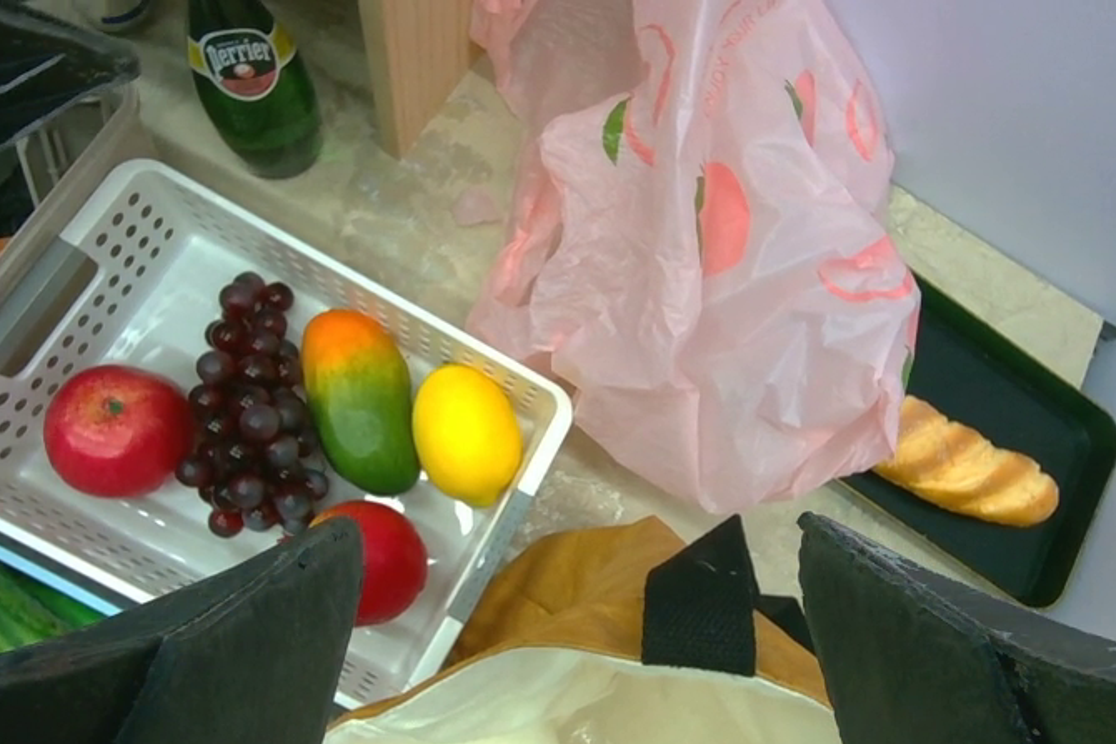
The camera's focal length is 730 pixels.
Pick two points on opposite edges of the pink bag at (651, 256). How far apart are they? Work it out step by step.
Physical size ~ 25.1 cm
Endpoints: (500, 256), (898, 256)
Size in pixels = 898 - 500 = 398 px
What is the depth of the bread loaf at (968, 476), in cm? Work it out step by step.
Physical size ~ 5.8 cm
Endpoints: (951, 510), (987, 441)
Size in pixels = sqrt((987 - 951)**2 + (510 - 441)**2) = 78 px
Depth = focal length * physical size / size in pixels = 730 * 5.8 / 78 = 54.3 cm
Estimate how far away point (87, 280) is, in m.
0.421
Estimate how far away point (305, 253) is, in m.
0.421
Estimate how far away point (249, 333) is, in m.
0.434
